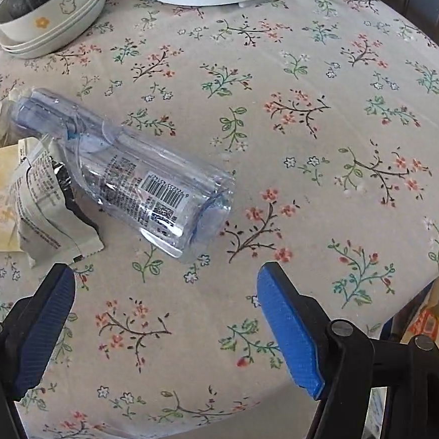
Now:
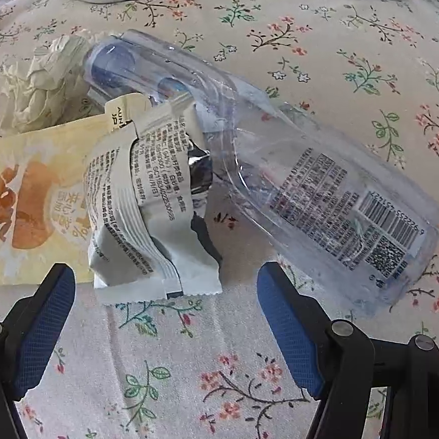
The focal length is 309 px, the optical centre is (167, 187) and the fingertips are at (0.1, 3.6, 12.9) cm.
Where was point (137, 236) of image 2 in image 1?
[40, 221]
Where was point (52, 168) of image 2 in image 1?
out of view
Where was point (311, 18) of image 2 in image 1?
[185, 41]
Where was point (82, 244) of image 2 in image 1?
[5, 227]
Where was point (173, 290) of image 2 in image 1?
[75, 255]
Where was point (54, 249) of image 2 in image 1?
out of view
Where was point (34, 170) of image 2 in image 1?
out of view
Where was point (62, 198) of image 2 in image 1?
out of view
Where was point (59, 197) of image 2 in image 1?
out of view
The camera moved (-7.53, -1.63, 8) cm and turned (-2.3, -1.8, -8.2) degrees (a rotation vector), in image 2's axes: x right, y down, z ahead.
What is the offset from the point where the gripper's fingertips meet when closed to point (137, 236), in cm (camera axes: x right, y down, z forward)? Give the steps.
Match in image 1: (40, 221)
Lens distortion: too large to triangulate
Depth ≈ 12.9 cm
Right of the camera = (x - centre x) × depth / focal length = (137 - 167) × 12.9 / 309 = -1.3 cm
Down from the camera = (y - centre y) × depth / focal length = (236 - 187) × 12.9 / 309 = 2.0 cm
From the fingertips = (right, down, depth) - fingertips = (-1.3, 2.0, 12.9) - (0.1, 3.6, 12.9) = (-1.4, -1.6, 0.0) cm
If I closed now, would that point be between the fingertips? maybe
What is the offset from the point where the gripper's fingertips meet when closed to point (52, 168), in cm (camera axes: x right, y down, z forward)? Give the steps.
Match in image 1: out of view, so can't triangulate
Depth ≈ 17.1 cm
Right of the camera ≈ -6.7 cm
Down from the camera ≈ -1.1 cm
From the fingertips = (right, down, depth) - fingertips = (-6.7, -1.1, 17.1) - (0.1, 3.6, 12.9) = (-6.8, -4.7, 4.2) cm
If I closed now, would that point be between the fingertips? no
